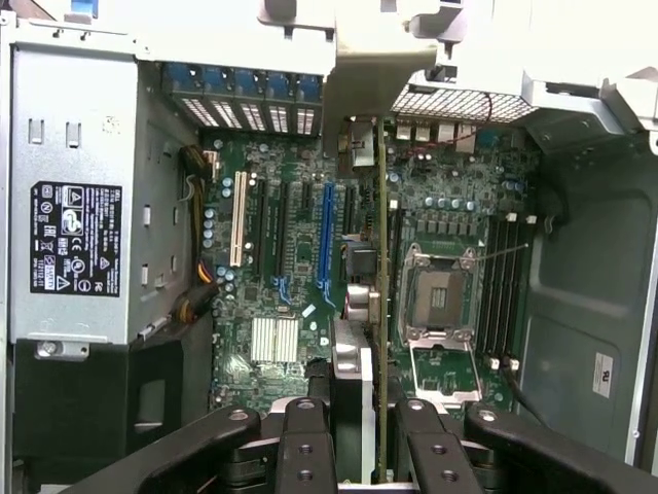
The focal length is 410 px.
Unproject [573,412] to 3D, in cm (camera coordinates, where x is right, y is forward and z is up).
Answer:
(20.3, 33.1, -13.2)

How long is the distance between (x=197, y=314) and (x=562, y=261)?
32.2cm

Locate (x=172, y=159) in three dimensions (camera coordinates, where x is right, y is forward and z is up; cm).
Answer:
(-11.6, 30.0, 6.9)

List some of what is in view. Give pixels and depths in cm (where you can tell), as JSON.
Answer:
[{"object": "gpu", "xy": [381, 257]}, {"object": "processor socket", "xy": [437, 298], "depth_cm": 39.8}]

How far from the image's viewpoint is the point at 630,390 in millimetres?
267

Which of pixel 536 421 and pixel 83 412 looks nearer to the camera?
pixel 83 412

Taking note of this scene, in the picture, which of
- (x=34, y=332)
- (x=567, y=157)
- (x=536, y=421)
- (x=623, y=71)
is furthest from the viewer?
(x=536, y=421)

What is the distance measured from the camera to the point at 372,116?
12.3cm

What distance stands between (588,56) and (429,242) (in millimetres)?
259

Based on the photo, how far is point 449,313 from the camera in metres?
0.399

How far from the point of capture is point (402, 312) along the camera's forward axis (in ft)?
1.301

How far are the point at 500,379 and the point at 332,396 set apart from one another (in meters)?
0.351

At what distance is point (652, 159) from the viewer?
261 millimetres

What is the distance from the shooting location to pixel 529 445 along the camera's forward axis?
0.291ft

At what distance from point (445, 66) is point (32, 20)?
23.3cm

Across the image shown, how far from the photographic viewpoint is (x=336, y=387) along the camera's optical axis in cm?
11.5

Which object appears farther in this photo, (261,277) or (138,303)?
(261,277)

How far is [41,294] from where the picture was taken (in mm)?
231
